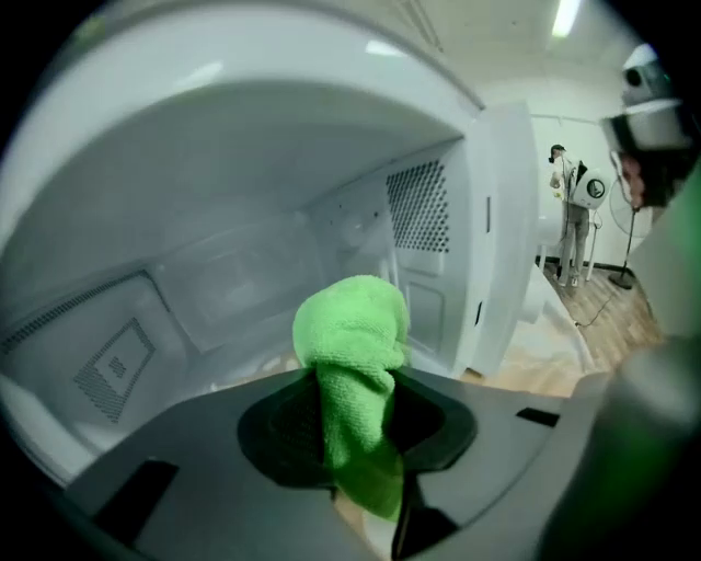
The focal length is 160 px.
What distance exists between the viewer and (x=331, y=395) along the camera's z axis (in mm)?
67

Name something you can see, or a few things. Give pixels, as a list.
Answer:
- cloth [354,329]
- white cavity walls [220,262]
